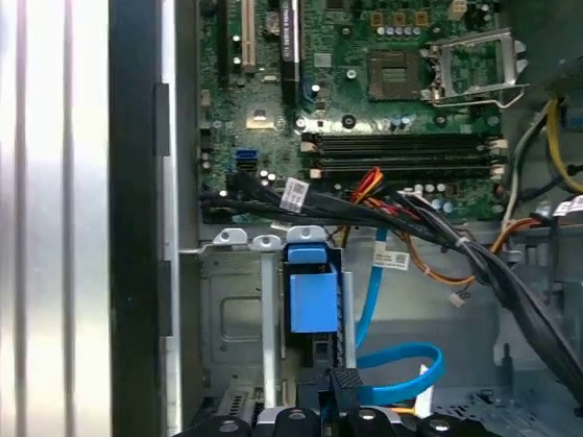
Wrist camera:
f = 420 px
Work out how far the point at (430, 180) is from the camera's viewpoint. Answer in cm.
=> Around 32.6 centimetres.
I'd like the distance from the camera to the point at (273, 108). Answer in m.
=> The point at (273, 108) sits about 0.335 metres away.
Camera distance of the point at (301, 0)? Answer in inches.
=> 10.7 inches or so.
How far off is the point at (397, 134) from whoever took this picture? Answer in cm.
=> Around 33.4 centimetres.
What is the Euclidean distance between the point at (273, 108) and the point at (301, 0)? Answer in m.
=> Close to 0.086 metres.
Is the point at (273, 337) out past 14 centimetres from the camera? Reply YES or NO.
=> YES.
